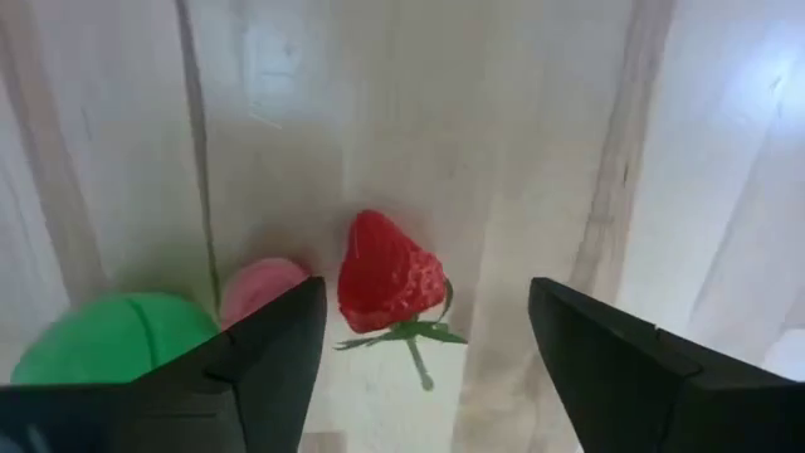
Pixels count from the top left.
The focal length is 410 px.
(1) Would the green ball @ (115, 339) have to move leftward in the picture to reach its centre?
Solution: no
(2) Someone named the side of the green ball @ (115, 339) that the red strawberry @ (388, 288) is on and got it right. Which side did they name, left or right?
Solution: right
